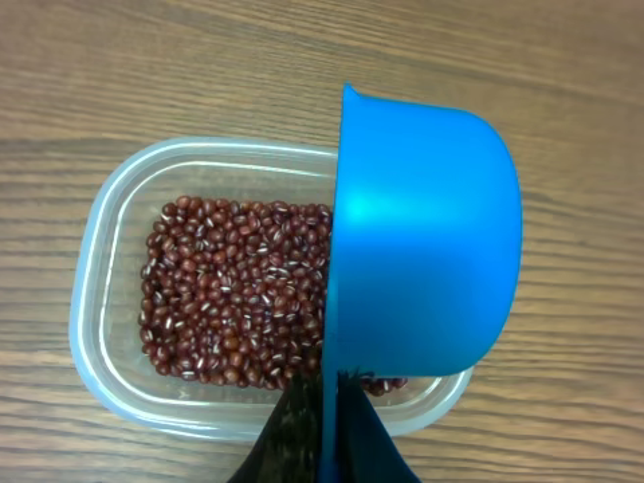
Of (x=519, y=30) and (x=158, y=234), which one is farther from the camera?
(x=519, y=30)

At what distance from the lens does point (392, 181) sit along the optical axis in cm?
9.7

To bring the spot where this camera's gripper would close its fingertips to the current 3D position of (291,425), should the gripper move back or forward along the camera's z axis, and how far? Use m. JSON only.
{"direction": "back", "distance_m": 0.026}

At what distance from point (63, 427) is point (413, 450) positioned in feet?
0.584

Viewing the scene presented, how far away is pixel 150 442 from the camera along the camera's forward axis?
21.8 centimetres

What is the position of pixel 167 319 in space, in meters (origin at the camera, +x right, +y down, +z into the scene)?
(-0.068, 0.034, 0.193)

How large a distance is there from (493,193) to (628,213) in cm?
25.4

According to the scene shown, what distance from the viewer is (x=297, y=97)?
0.890 ft

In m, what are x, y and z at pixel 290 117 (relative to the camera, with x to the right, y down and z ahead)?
(-0.019, -0.076, 0.267)

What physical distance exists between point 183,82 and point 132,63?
31 mm

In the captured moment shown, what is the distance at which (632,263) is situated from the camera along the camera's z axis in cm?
28.0

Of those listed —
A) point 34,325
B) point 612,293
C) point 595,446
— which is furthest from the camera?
point 612,293

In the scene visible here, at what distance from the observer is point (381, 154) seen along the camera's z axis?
99 mm

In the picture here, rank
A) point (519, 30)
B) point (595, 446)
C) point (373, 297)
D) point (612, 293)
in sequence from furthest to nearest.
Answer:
point (519, 30) → point (612, 293) → point (595, 446) → point (373, 297)

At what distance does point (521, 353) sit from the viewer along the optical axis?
25.5 centimetres

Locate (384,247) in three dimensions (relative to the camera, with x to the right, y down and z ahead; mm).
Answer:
(14, 1, 94)

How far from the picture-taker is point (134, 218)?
18.4 cm

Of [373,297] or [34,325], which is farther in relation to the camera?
[34,325]

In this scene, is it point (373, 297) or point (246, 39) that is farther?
point (246, 39)

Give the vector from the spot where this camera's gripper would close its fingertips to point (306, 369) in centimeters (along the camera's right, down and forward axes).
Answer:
(-0.9, 2.3, 10.1)

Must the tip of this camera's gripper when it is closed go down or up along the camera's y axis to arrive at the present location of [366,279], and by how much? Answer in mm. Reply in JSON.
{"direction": "up", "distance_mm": 26}

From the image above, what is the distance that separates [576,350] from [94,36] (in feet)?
1.138

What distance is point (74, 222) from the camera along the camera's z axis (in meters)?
0.236

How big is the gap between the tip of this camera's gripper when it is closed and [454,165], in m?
0.059

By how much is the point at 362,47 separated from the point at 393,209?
227 mm

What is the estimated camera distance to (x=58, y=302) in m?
0.226
